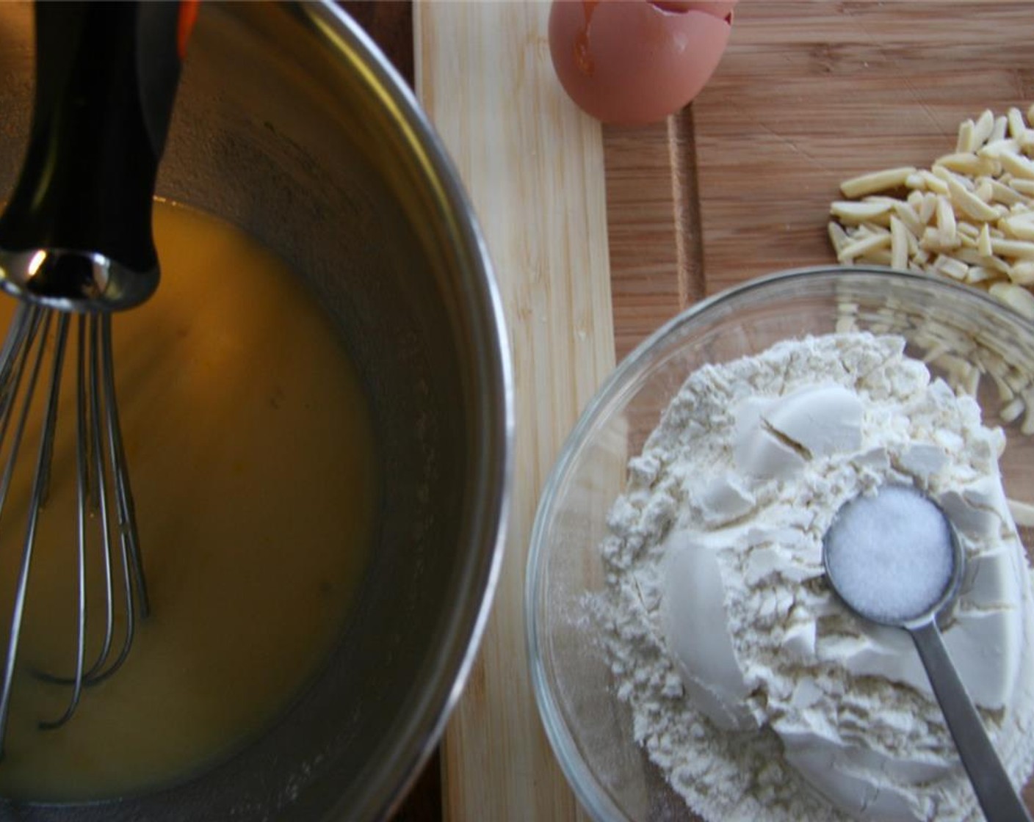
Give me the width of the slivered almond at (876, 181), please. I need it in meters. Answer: Side to side, the width of the slivered almond at (876, 181) is about 0.005 m.
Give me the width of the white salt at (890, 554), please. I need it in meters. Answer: Side to side, the width of the white salt at (890, 554) is about 0.027 m.
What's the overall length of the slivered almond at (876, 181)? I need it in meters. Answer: Lengthwise, the slivered almond at (876, 181) comes in at around 0.018 m.
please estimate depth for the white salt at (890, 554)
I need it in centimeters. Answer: The camera is separated from the white salt at (890, 554) by 31.9 cm.
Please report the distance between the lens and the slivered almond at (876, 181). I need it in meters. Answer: The camera sees the slivered almond at (876, 181) at a depth of 0.363 m.
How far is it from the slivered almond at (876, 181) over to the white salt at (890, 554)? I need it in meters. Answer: Straight-line distance, the slivered almond at (876, 181) to the white salt at (890, 554): 0.097 m.
